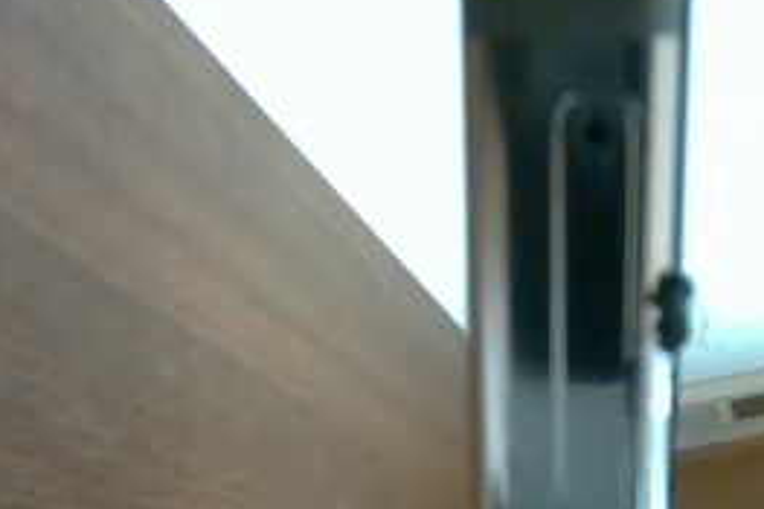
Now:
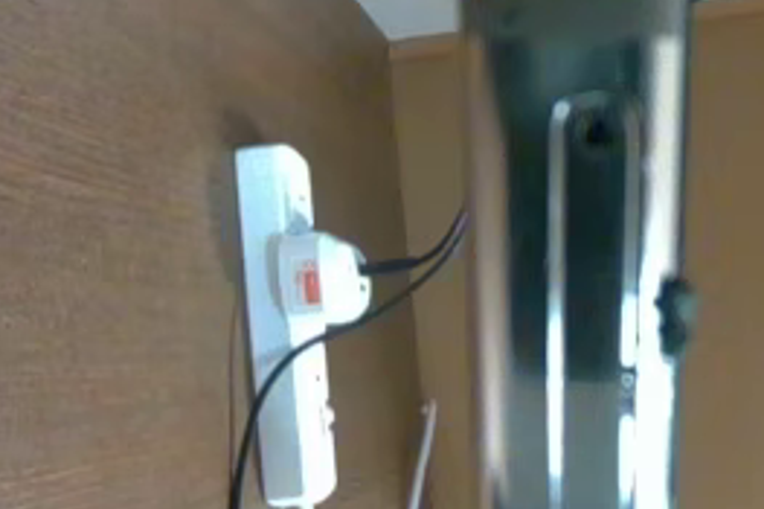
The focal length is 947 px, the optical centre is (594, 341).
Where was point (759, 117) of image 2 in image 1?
out of view
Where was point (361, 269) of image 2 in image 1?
out of view
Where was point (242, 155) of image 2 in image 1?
out of view
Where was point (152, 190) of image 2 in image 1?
out of view
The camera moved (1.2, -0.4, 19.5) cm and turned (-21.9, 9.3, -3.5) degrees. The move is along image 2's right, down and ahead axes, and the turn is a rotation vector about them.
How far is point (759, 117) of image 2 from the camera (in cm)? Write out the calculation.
Same point in image 1: out of view, so can't triangulate
Estimated depth ~ 87.6 cm
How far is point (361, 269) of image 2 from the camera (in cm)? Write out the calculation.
Same point in image 1: out of view, so can't triangulate
Estimated depth ~ 55.4 cm
